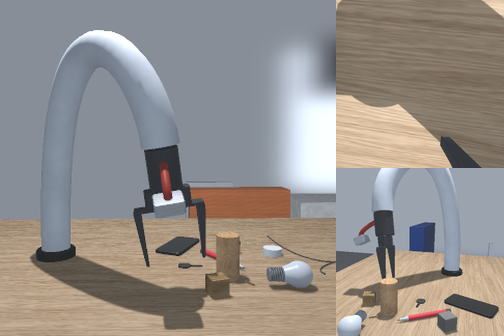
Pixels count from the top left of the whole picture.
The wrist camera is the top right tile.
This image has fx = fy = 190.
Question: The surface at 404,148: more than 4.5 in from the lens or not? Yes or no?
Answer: Yes.

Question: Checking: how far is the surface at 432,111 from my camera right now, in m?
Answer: The camera is 0.178 m from the surface at 432,111.

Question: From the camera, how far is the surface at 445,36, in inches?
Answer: Depth: 6.1 in.

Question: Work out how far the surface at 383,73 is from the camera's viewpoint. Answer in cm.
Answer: Estimated at 16.2 cm.

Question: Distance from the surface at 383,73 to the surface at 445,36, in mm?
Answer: ~56 mm

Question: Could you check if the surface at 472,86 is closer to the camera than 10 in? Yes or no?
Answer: Yes.

